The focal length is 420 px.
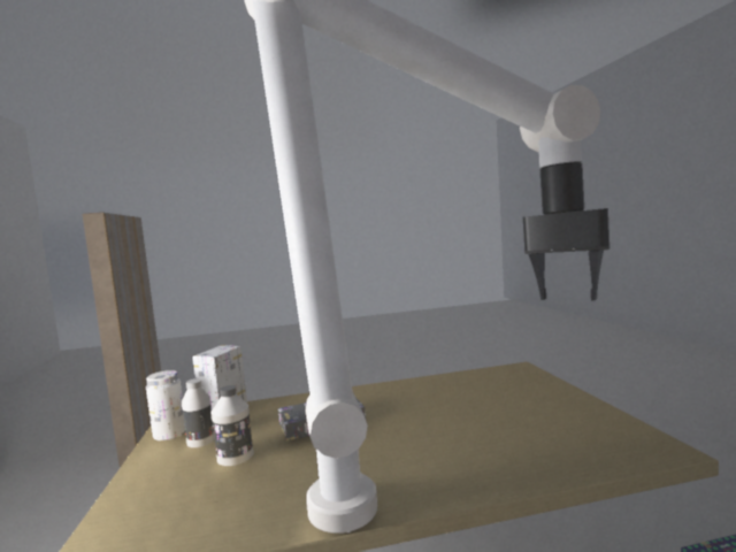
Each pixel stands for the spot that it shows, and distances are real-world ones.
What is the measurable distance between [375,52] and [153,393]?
81.1 cm

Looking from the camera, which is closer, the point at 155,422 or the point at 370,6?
the point at 370,6

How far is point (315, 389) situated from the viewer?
61.0cm

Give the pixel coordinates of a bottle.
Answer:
(231, 428)

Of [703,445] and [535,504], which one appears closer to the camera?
[535,504]

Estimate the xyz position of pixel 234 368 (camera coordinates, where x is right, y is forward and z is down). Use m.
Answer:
(-0.330, 1.048, 0.228)

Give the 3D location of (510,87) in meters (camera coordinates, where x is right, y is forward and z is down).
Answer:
(0.209, 0.624, -0.276)

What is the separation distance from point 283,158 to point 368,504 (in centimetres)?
50.7

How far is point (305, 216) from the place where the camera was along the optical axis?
576 millimetres

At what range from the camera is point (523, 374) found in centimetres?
117.5

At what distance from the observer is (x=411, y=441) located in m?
0.855

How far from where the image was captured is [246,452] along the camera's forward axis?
828 mm

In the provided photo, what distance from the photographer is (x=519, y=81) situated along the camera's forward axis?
0.629 meters

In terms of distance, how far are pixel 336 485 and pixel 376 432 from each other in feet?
0.947

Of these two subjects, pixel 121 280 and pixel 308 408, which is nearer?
pixel 308 408

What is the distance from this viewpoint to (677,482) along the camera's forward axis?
0.701 metres

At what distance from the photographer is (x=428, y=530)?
2.049 ft

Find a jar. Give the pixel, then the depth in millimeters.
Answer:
[166,405], 927 millimeters

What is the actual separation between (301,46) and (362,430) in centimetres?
53.4
